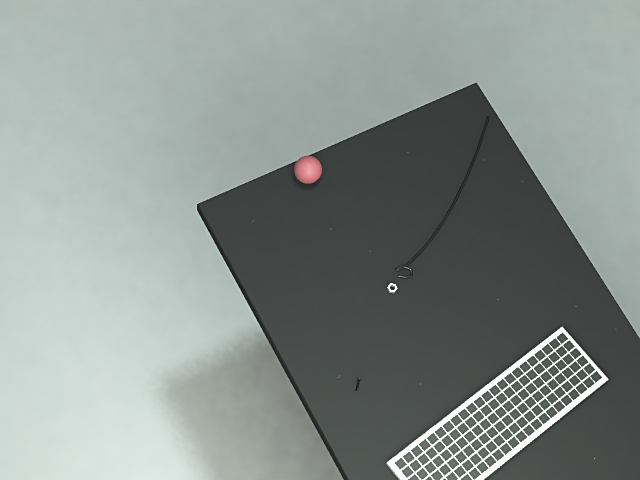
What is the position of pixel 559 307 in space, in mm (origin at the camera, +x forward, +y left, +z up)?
(2794, -456, -128)

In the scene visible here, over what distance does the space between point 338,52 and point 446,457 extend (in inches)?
61.93

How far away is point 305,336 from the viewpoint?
271.7 cm

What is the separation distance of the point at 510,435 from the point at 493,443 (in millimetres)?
36

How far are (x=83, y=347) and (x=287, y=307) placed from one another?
0.938m

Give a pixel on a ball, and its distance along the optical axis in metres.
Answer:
[307, 169], 2.799 metres

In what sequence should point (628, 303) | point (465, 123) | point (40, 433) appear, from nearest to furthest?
point (465, 123)
point (40, 433)
point (628, 303)

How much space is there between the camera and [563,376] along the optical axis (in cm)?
272.0

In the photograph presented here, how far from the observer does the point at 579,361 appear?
2735mm

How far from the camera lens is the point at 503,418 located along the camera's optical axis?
2.675 meters

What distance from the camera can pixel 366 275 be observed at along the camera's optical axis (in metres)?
2.779

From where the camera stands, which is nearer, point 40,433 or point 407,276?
point 407,276

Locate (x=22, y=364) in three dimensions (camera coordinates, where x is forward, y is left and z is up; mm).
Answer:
(3484, 706, -295)

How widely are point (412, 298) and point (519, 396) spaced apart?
0.271m

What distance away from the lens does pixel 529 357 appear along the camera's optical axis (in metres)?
2.731

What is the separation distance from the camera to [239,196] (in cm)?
281.8

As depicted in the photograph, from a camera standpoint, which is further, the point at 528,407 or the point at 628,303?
the point at 628,303

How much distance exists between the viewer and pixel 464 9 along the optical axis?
4014 millimetres
